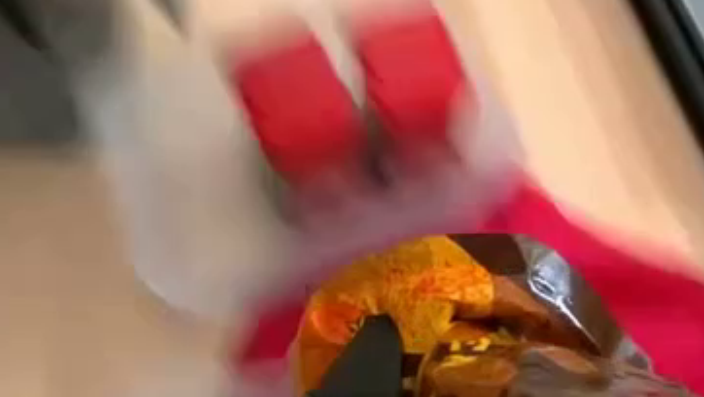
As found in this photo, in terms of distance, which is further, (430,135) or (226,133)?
(226,133)

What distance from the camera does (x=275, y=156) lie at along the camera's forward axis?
28.7cm

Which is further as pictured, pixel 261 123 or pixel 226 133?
pixel 226 133

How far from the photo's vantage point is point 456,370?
0.084m

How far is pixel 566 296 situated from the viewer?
0.097m

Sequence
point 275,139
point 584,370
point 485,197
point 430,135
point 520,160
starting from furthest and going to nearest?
point 520,160 > point 485,197 > point 430,135 > point 275,139 > point 584,370

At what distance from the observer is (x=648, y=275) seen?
304mm

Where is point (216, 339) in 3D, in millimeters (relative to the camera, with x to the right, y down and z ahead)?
(-71, 74, 328)

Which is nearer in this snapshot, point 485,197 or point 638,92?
point 485,197

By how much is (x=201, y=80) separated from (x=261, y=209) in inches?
3.98

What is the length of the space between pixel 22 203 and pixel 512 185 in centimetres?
28.4

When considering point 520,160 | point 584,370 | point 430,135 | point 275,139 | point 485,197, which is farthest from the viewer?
point 520,160

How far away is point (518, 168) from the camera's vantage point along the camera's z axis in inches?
14.60

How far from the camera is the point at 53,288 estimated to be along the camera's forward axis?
13.49 inches

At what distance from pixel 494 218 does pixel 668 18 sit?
0.190 metres

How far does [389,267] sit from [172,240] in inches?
10.75

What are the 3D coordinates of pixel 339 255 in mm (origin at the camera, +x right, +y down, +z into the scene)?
(-6, 28, 302)

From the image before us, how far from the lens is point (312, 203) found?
33.7 centimetres

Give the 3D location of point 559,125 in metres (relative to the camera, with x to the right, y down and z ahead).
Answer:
(0.125, -0.043, 0.385)

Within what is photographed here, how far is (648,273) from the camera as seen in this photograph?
1.000 feet

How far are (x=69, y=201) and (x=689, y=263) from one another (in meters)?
0.352

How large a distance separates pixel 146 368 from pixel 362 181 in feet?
0.488

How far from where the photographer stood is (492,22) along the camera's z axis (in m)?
0.422
